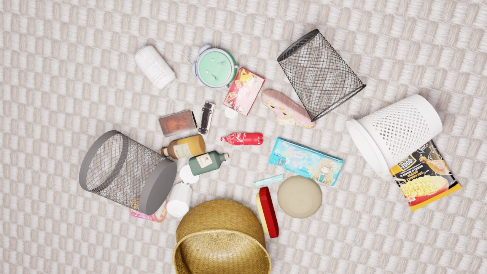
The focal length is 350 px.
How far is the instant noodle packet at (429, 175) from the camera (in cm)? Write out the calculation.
Opposite edges: (409, 155), (437, 199)
Physical span ≈ 16.4 cm
Span in the image = √((437 − 409)² + (199 − 155)²) = 52 px
Distance = focal length × physical span ÷ span in the image = 350 × 16.4 ÷ 52 = 110.4 cm
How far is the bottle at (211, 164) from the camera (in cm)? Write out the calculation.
Opposite edges: (190, 167), (228, 156)
Physical span ≈ 13.6 cm
Span in the image = √((228 − 190)² + (167 − 156)²) = 40 px
Distance = focal length × physical span ÷ span in the image = 350 × 13.6 ÷ 40 = 119.0 cm
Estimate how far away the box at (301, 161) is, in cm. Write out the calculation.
Opposite edges: (272, 150), (339, 173)
Physical span ≈ 23.0 cm
Span in the image = √((339 − 272)² + (173 − 150)²) = 71 px
Distance = focal length × physical span ÷ span in the image = 350 × 23.0 ÷ 71 = 113.4 cm
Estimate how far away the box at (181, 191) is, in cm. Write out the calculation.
Opposite edges: (189, 164), (172, 216)
Physical span ≈ 18.5 cm
Span in the image = √((189 − 172)² + (216 − 164)²) = 55 px
Distance = focal length × physical span ÷ span in the image = 350 × 18.5 ÷ 55 = 117.7 cm
